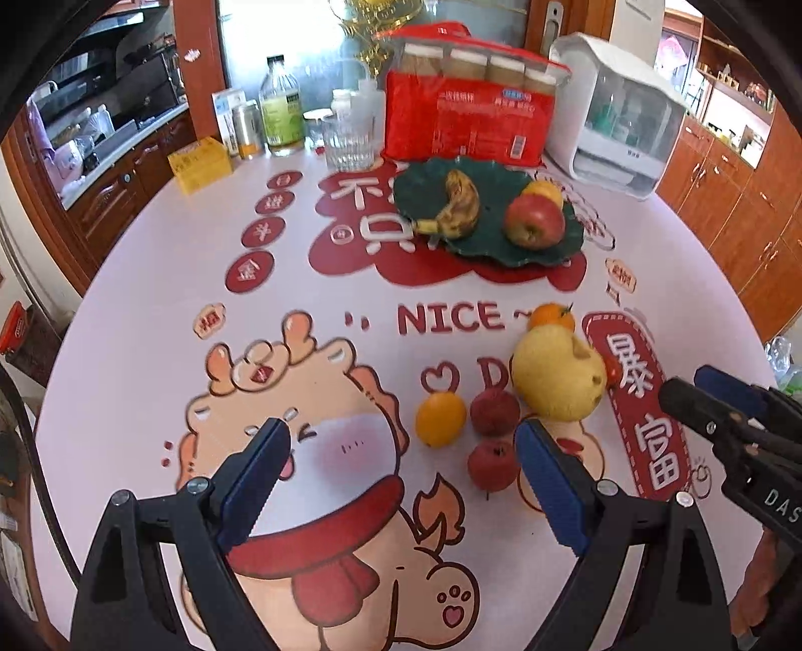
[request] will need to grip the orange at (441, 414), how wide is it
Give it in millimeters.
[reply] 37 mm.
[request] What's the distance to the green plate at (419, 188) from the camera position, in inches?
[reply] 13.8 in.
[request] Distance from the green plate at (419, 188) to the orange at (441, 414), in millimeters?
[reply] 287 mm.
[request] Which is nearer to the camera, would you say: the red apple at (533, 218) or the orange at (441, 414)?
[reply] The orange.
